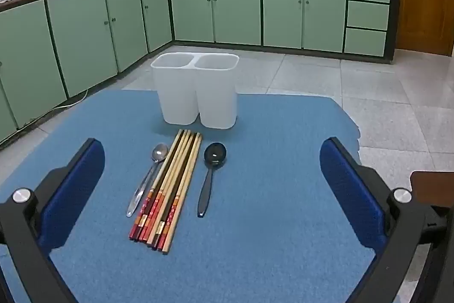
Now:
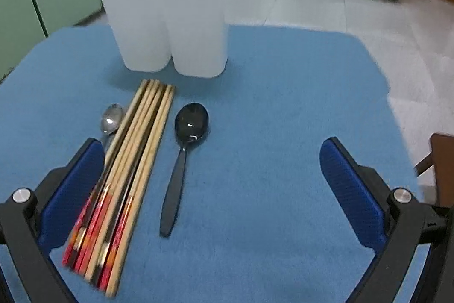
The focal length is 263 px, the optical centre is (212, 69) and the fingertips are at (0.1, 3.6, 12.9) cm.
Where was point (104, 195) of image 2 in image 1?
[159, 195]
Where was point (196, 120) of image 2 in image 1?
[218, 153]
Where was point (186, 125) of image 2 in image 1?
[212, 155]
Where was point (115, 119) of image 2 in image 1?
[162, 153]
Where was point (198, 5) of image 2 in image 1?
[219, 81]
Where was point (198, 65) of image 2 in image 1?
[217, 120]
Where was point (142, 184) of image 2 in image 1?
[185, 189]
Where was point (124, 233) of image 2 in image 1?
[174, 215]
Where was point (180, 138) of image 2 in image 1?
[208, 163]
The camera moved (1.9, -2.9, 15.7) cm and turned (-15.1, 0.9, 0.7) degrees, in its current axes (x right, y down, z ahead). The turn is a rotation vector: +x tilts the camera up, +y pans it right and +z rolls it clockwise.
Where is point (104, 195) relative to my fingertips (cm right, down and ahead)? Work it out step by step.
In image 1: (159, 195)
Lens distortion: large, but it mostly cancels out here
Without the rotation = (159, 195) rotated by (15.1, -0.9, -0.7) degrees = (160, 119)
Shift in y = 119 - 195 = -76 px
Pixels from centre = 119 - 69 = 50 px
Depth = (focal length * move down - pixels from centre * move ahead) / shift = (263 * (-2.9) - 50 * 15.7) / (-76) = (-762.7 - 785) / (-76) = -1547.7 / (-76) = 20.4 cm
Right of the camera ~ -9.8 cm
Down from the camera ~ 11.5 cm
Offset = (right, down, depth) - fingertips = (-9.8, 11.5, 20.4) - (0.1, 3.6, 12.9) = (-9.9, 7.9, 7.5) cm
Between the fingers? no
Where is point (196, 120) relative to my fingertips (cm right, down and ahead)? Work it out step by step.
In image 1: (218, 153)
Lens distortion: too large to triangulate
Estimated depth ~ 24.6 cm
Right of the camera ~ -1.6 cm
Down from the camera ~ 4.9 cm
Offset = (right, down, depth) - fingertips = (-1.6, 4.9, 24.6) - (0.1, 3.6, 12.9) = (-1.7, 1.3, 11.7) cm
Between the fingers? no
